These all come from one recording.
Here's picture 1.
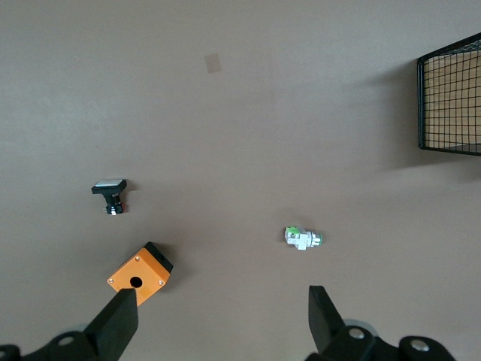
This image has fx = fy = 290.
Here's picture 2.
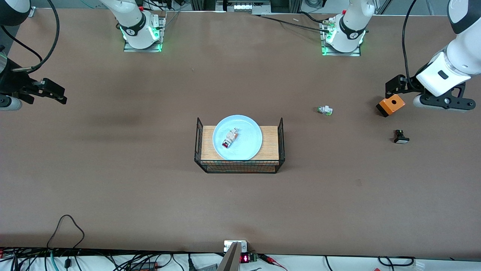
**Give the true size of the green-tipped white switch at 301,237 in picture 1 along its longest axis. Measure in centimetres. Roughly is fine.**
~7cm

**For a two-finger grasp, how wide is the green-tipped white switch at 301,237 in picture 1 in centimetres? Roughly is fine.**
~4cm

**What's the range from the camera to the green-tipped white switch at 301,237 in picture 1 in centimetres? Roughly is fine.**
~52cm

